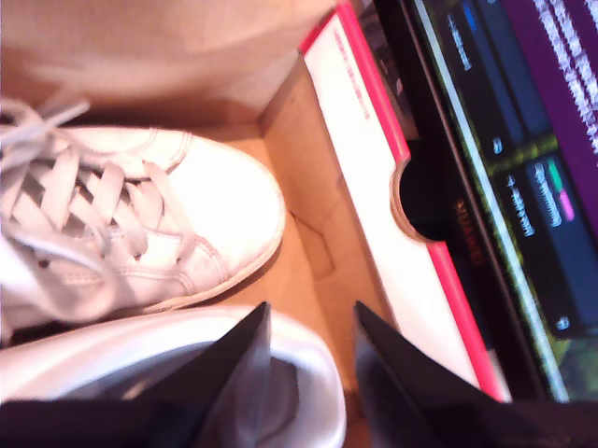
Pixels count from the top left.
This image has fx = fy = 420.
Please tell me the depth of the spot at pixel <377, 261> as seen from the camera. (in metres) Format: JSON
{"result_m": 0.215}

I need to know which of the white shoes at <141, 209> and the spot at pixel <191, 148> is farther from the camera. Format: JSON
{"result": "spot at pixel <191, 148>"}

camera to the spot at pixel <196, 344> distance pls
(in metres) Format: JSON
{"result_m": 0.162}

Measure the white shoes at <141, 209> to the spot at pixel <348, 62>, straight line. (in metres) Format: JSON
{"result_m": 0.119}

